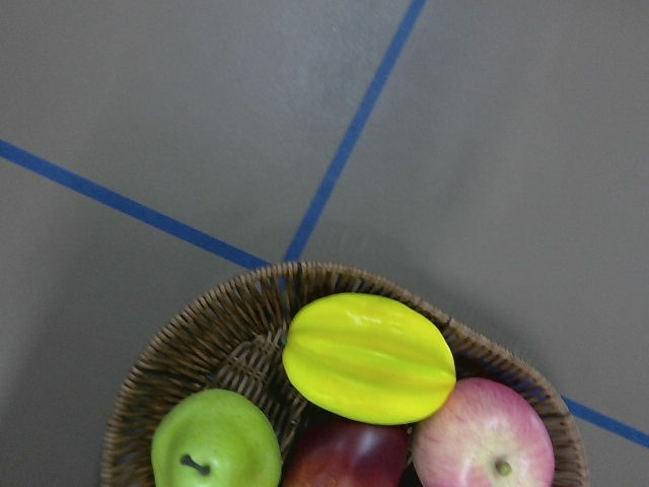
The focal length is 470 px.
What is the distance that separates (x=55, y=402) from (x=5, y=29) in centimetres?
23.4

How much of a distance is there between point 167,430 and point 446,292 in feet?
0.67

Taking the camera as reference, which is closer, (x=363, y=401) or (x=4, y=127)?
(x=363, y=401)

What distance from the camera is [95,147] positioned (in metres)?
0.30

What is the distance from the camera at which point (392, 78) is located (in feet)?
1.11

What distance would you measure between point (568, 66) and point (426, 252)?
18.8 cm

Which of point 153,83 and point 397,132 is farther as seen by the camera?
point 397,132

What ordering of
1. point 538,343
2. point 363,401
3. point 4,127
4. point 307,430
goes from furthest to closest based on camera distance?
point 538,343, point 4,127, point 307,430, point 363,401

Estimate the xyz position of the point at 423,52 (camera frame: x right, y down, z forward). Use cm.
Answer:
(7.2, -13.9, 34.2)

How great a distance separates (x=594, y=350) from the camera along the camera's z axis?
361mm

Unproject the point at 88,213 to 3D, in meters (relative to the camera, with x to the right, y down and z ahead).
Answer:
(-0.150, -0.018, 0.296)

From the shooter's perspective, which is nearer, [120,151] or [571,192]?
[120,151]

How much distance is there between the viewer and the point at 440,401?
0.821 feet

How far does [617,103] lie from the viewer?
1.224ft

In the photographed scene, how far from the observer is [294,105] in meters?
0.32

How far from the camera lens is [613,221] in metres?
0.37

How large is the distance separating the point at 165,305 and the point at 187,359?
0.05 meters

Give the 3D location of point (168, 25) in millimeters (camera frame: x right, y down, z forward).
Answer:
(-103, -143, 309)

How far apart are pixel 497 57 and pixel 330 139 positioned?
14.7 cm

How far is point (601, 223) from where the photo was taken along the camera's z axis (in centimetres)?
36.7

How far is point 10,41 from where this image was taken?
29.0cm

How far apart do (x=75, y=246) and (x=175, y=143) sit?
0.297 ft

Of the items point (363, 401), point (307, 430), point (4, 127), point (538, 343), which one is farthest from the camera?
point (538, 343)
